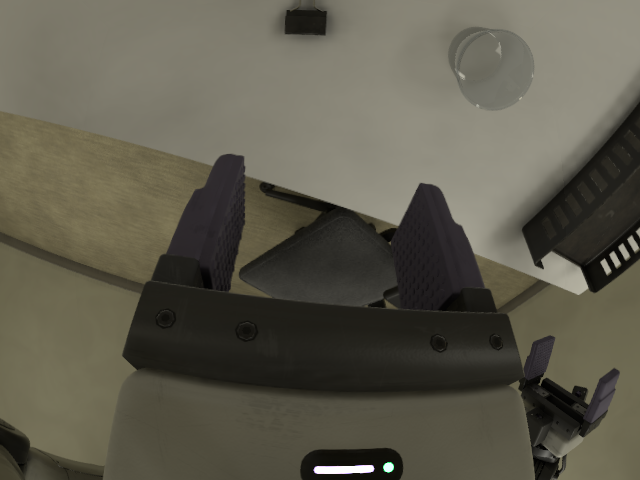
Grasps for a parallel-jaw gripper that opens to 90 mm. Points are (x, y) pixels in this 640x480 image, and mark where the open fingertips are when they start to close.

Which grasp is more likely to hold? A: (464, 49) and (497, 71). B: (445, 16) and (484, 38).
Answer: B

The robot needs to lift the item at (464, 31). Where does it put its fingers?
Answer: [[440, 32], [469, 49]]

